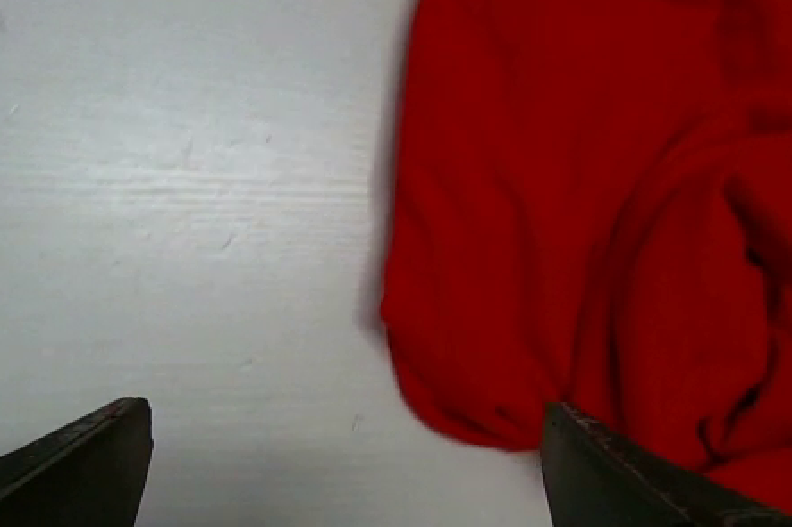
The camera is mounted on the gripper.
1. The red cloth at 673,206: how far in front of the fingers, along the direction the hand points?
roughly 4.7 in
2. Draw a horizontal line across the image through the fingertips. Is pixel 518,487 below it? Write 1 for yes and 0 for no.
1
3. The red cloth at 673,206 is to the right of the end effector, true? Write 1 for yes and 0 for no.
1
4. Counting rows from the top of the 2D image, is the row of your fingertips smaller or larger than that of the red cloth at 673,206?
larger
